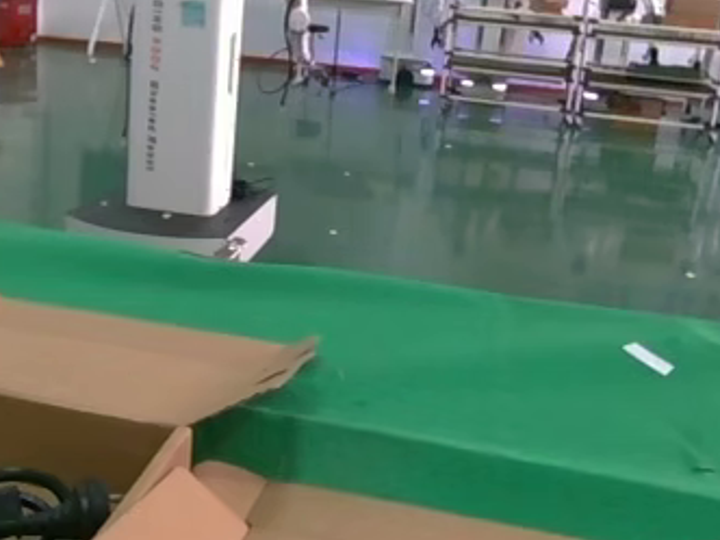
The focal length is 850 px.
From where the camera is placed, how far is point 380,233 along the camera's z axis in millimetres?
3492

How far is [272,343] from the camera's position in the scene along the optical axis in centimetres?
66.2

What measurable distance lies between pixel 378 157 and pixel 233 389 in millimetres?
4162

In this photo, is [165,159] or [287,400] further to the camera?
[165,159]

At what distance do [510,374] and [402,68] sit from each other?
587.6 cm

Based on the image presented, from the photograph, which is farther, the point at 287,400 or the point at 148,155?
the point at 148,155

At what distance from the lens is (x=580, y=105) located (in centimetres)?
590.0

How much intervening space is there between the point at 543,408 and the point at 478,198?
11.635ft

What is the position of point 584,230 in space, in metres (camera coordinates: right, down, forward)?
(0.979, -0.175, 3.771)

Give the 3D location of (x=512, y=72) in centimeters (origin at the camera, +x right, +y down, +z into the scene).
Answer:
(107.6, -139.8, 598.3)

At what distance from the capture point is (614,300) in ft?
9.92

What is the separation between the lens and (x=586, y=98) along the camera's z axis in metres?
5.92

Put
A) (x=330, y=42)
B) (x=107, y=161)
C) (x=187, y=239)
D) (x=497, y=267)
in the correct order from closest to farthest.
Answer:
(x=187, y=239) < (x=497, y=267) < (x=107, y=161) < (x=330, y=42)

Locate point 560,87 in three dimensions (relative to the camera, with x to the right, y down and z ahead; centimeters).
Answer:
(141.6, -129.4, 601.9)

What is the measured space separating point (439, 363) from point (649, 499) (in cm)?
19.4

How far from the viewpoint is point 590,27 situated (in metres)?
5.68

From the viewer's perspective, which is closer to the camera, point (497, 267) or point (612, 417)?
point (612, 417)

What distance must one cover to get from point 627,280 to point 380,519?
115.63 inches

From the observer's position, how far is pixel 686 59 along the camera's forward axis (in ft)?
19.08

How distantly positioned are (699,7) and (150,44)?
4.52 metres

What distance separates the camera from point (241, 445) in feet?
1.65

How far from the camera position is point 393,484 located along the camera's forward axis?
50.1 cm

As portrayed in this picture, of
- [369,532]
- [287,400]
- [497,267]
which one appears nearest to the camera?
[369,532]
